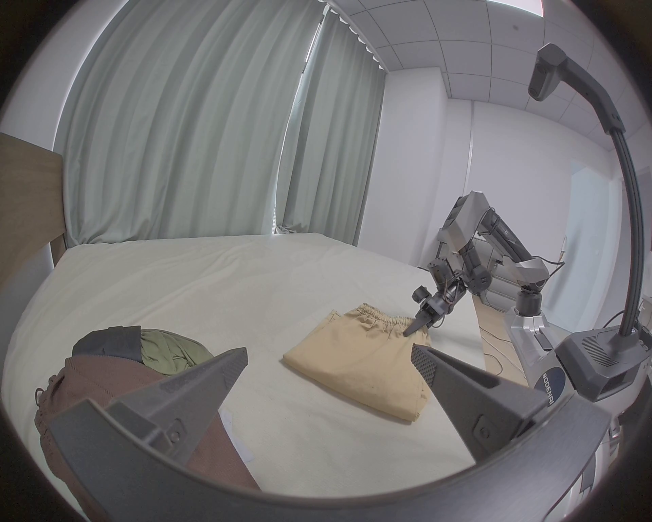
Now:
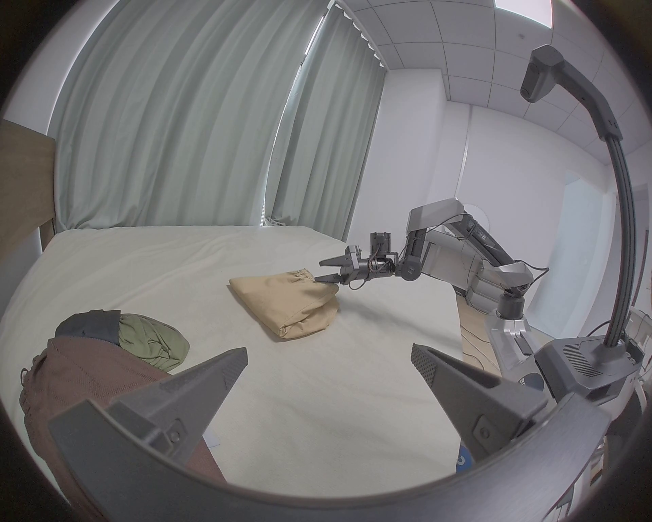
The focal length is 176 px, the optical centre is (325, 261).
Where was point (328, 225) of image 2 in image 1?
[339, 230]
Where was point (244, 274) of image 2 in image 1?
[262, 284]
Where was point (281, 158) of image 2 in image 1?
[290, 166]
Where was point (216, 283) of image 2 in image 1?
[236, 294]
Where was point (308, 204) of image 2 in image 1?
[318, 210]
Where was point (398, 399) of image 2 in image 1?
[426, 402]
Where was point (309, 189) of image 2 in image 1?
[318, 195]
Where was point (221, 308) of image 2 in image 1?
[244, 320]
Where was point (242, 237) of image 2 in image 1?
[256, 246]
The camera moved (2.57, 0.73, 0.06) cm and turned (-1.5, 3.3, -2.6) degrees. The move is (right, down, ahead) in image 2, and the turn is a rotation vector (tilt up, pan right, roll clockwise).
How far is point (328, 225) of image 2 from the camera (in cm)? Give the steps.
In image 1: (339, 230)
Lens distortion: small
Without the rotation = (339, 230) rotated by (1.5, -3.3, 2.6) degrees = (330, 226)
Shift in x = 330 − 328 = 2 px, too small to triangulate
Depth ≈ 210.5 cm
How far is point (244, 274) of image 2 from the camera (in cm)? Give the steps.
In image 1: (262, 284)
Lens distortion: small
Without the rotation = (262, 284) rotated by (1.5, -3.3, 2.6) degrees = (250, 277)
Shift in x = 250 − 244 = 6 px, too small to triangulate
Depth ≈ 55.9 cm
